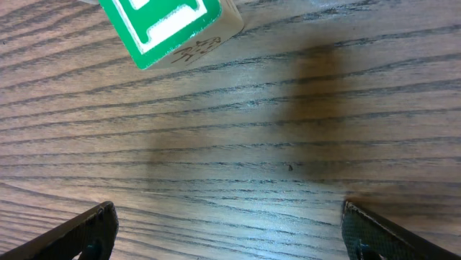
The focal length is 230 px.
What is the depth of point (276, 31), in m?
0.085
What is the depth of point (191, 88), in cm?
10.0
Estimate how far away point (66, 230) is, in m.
0.068
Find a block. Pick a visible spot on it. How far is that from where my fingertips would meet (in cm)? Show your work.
Where the fingertips would meet: pixel (227, 215), depth ≈ 9.5 cm
Block: pixel (170, 29), depth ≈ 6.3 cm
Ahead = object depth - fingertip depth = 6.3 - 9.5 = -3.2 cm
Right of the fingertips ≈ -1.5 cm
Down from the fingertips ≈ -6.1 cm
Distance = √(ahead² + right² + down²) = √((-3.2)² + (-1.5)² + (-6.1)²) = 7.0 cm
